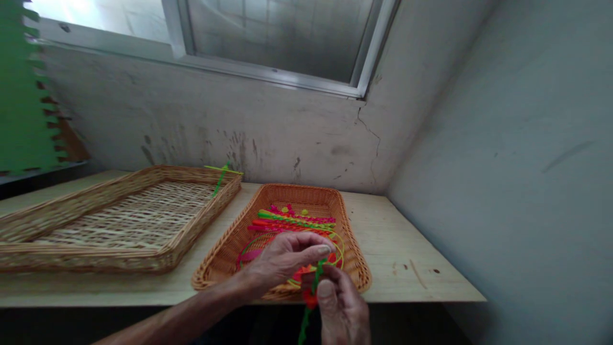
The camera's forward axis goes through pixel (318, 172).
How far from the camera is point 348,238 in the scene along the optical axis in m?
0.366

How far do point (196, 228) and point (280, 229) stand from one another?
20.3 cm

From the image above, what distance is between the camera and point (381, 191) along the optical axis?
848 mm

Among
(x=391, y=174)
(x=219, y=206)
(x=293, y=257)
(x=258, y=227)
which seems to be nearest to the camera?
(x=293, y=257)

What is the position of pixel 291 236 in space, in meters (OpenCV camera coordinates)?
(-0.037, 0.115, 0.203)

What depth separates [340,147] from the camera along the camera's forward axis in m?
0.669

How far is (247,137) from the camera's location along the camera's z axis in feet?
1.993

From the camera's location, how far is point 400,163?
0.713m

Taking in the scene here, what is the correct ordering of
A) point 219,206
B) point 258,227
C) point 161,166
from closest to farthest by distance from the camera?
point 258,227 < point 219,206 < point 161,166

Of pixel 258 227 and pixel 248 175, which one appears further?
pixel 248 175

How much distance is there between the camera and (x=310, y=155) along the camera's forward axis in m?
0.676

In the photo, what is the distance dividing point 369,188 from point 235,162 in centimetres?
69.0

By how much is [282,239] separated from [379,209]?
1.851 ft

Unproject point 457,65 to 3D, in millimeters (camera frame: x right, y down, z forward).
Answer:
(464, -473, 498)

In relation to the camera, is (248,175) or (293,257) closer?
(293,257)

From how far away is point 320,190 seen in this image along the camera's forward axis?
60.3cm

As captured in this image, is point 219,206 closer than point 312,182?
Yes

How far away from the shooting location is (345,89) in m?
0.605

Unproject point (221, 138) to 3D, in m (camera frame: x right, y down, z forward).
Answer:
(-0.393, -0.183, 0.602)

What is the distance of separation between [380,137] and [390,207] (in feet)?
1.396

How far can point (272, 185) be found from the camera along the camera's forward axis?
22.58 inches

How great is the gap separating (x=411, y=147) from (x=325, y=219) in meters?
0.556

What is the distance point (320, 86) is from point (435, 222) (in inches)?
32.89
